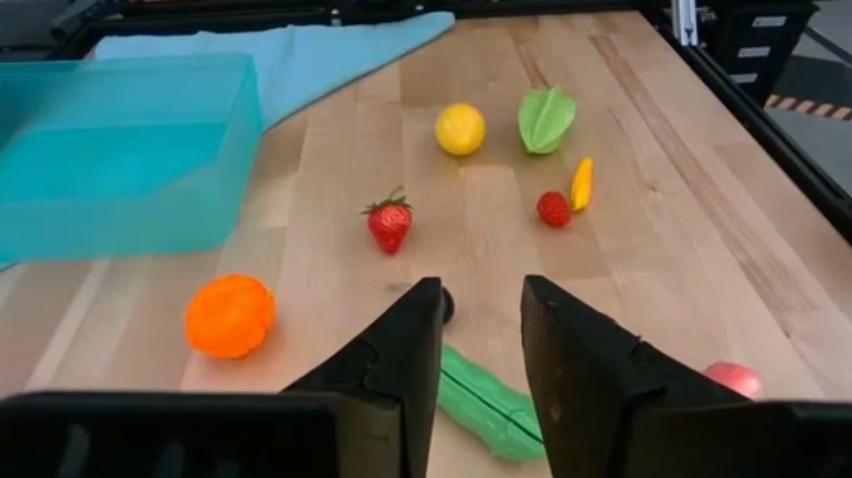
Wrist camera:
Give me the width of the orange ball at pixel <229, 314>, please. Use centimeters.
5 cm
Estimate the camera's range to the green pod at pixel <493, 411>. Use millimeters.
248 mm
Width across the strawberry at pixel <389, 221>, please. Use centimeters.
3 cm
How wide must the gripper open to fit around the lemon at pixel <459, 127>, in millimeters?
40 mm
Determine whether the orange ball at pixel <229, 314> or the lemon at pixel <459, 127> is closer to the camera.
the orange ball
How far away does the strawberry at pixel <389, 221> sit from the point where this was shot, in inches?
14 in
